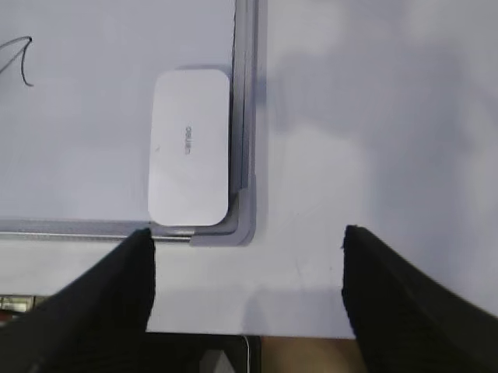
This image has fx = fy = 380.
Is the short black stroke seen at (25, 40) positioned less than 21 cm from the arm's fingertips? No.
